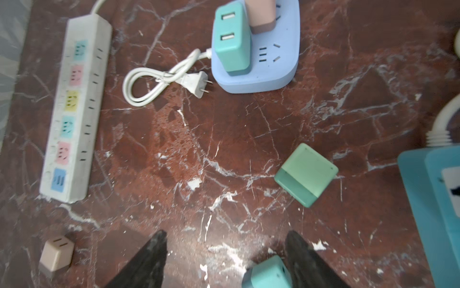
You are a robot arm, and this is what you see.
[INFO] left or right from the gripper to the blue socket block at (60, 173): left
[INFO] vertical TCP jog to the teal charger at (230, 31) in wrist frame (centimetres): up: 10.6
[INFO] the blue socket block at (60, 173) distance to camera (centimetres): 27.2
[INFO] sideways alignment to the teal charger at (230, 31) (centimetres): right: 0.8
